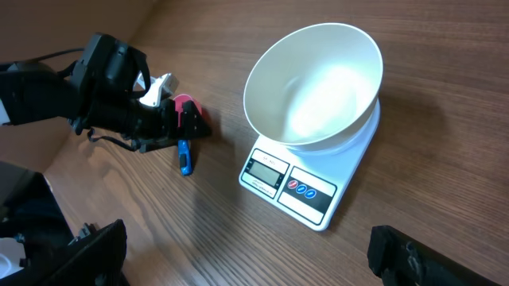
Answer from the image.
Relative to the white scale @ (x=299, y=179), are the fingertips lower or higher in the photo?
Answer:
lower
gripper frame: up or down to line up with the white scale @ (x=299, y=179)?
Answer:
down
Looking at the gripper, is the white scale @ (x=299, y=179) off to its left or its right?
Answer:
right
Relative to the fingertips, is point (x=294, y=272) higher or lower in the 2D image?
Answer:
lower
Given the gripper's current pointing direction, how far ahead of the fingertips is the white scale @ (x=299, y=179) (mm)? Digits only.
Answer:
224
